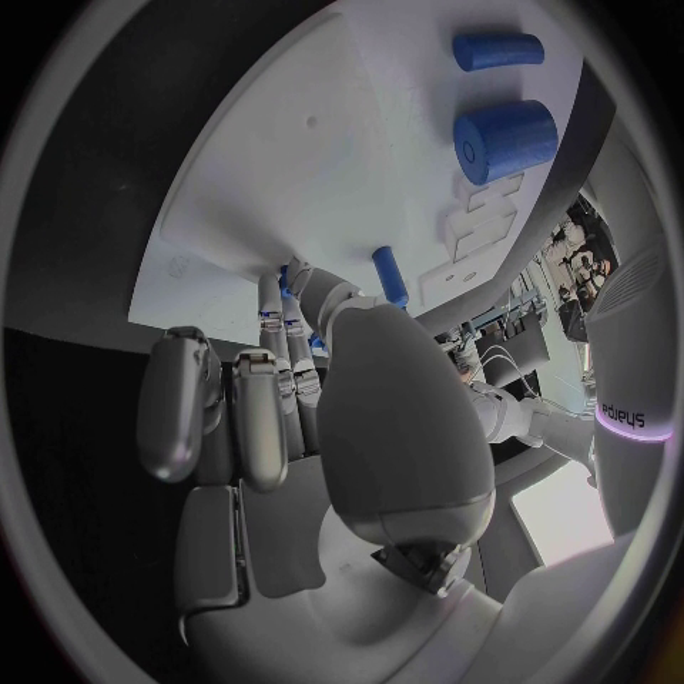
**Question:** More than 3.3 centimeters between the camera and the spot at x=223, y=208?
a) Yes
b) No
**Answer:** a

